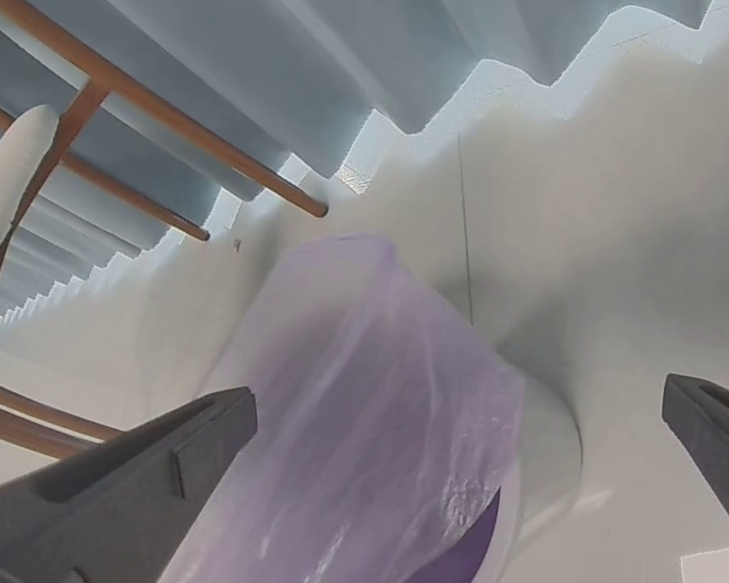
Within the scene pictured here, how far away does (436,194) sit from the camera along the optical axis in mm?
592

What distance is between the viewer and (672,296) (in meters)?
0.364

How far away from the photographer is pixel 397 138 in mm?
678

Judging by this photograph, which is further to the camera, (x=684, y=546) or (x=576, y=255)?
(x=576, y=255)

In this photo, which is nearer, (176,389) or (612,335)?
(612,335)

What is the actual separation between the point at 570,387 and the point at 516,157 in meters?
0.292

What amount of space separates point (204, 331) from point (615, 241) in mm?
711

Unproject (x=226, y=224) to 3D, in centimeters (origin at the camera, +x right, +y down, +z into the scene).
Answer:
(-28.7, -12.9, 91.7)

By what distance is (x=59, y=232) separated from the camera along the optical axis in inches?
40.90

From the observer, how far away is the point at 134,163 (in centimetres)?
78.5

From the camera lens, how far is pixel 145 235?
39.76 inches

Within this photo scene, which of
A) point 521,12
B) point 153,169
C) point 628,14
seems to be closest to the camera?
point 521,12

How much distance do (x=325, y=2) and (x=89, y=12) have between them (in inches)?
11.62

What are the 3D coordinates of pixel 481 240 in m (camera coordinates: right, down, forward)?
(0.140, -0.060, 0.525)

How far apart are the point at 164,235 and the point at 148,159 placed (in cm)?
32.0

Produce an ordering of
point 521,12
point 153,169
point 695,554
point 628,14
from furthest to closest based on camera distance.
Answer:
1. point 153,169
2. point 628,14
3. point 521,12
4. point 695,554

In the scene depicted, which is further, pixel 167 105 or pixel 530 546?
pixel 167 105

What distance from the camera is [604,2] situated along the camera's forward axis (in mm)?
436

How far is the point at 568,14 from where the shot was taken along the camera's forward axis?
1.381 ft

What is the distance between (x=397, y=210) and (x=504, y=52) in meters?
0.266

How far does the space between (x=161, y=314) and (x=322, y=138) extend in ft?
1.844

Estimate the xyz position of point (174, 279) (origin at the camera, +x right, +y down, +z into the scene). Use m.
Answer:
(-0.417, -0.014, 0.975)

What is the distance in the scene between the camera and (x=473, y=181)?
21.98 inches
